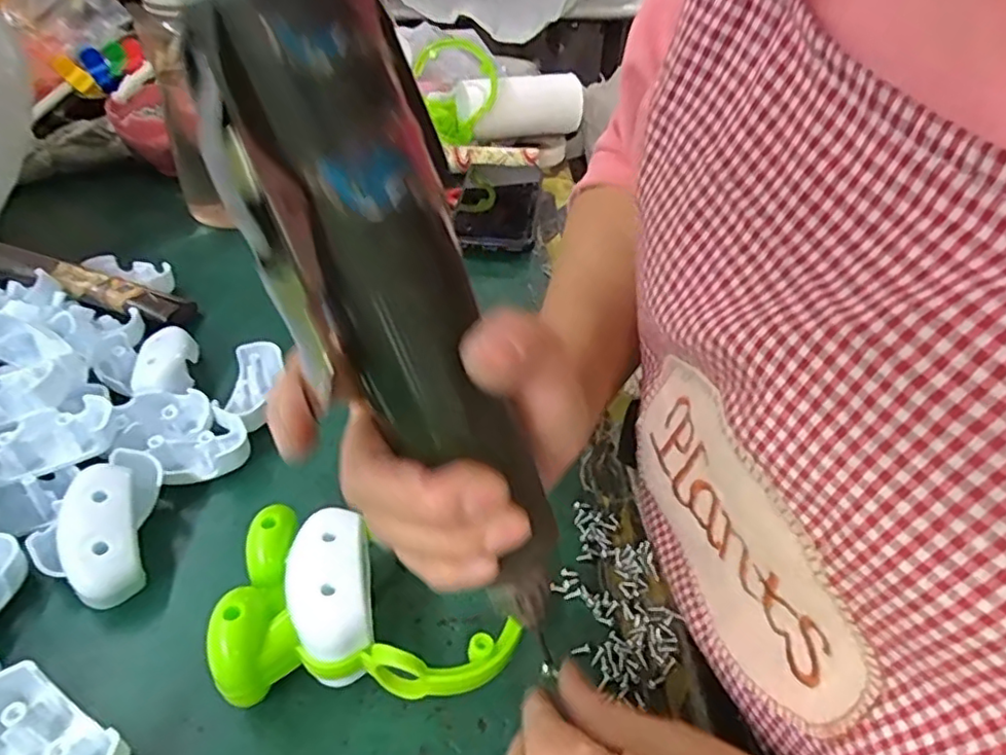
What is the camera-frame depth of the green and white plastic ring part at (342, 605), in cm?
27.7
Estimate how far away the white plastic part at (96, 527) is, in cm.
30.3
